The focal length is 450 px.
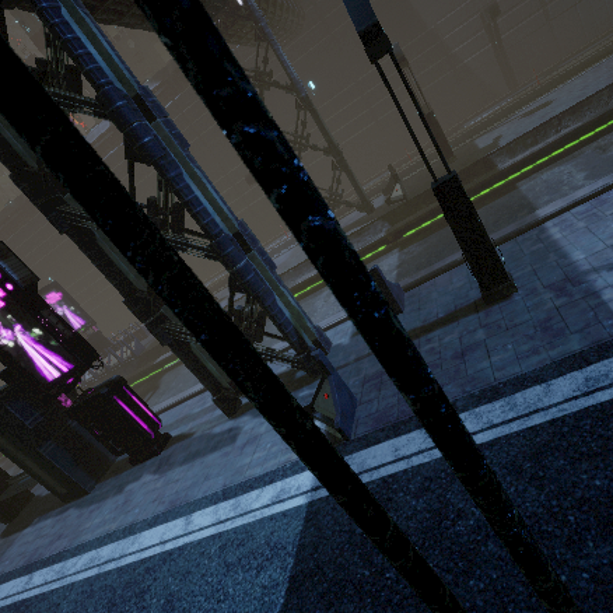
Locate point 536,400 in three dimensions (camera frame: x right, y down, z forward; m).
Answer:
(3.06, 1.26, 5.52)

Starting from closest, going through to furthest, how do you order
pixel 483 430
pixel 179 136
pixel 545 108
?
pixel 483 430
pixel 179 136
pixel 545 108

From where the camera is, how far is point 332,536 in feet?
18.9

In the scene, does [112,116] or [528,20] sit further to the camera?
[528,20]

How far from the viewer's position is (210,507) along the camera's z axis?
8.30 m

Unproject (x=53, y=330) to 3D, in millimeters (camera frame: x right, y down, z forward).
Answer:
(-5721, 631, 11074)

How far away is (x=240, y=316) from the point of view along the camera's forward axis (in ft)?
36.6

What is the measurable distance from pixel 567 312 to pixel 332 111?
29.8 m

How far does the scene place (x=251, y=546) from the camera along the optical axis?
261 inches

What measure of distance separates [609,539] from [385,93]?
3272cm

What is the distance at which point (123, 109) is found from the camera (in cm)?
848

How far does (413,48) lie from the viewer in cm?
3010

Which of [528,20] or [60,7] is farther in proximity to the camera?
[528,20]

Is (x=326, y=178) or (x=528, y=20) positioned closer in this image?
(x=528, y=20)

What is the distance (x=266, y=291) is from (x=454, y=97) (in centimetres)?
2764

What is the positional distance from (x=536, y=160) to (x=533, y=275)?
10.7m

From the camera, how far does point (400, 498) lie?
557 cm

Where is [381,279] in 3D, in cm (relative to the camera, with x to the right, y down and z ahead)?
(176, -59, 1016)

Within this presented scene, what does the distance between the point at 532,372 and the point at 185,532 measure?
6578 mm

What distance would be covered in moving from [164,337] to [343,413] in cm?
491

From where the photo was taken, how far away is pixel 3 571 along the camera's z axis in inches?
464

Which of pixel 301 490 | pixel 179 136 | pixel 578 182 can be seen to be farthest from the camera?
pixel 578 182

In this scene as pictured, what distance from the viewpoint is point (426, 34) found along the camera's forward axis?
29.6m
